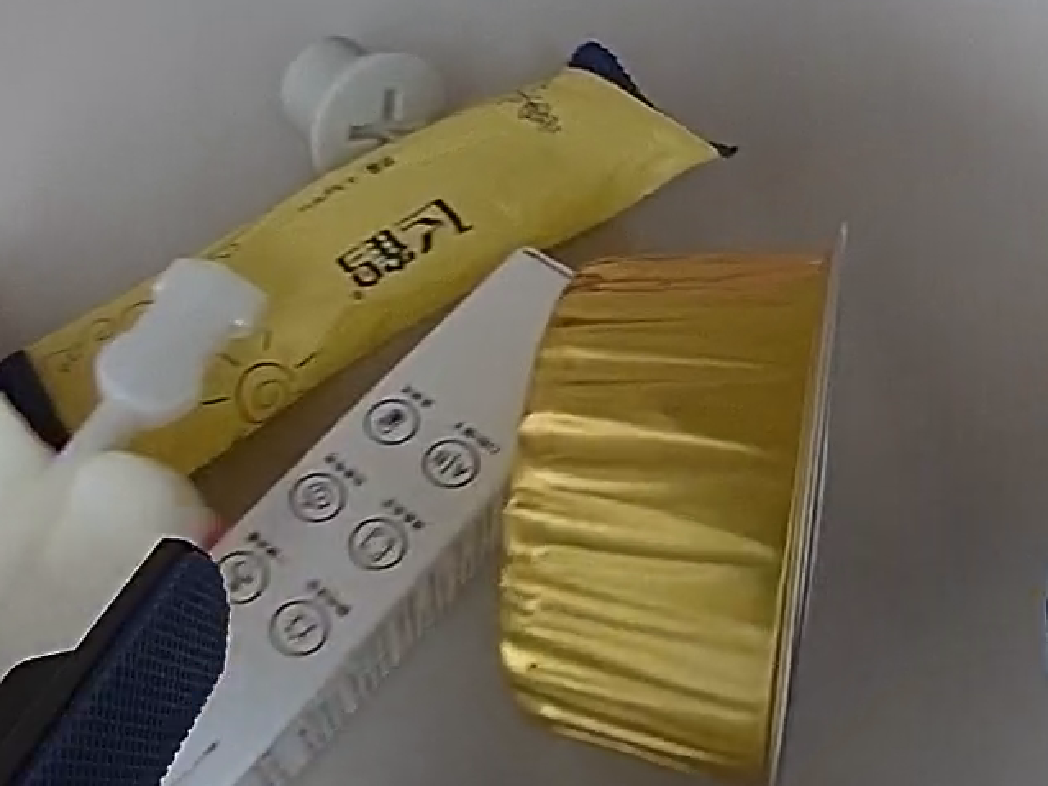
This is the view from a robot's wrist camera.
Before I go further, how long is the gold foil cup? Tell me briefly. 5.9 cm.
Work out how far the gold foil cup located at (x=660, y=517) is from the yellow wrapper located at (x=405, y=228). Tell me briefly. They're about 9.7 cm apart.
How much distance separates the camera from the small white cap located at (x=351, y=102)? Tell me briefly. Close to 19.5 cm.
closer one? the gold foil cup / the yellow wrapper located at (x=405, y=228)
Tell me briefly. The gold foil cup, it seems.
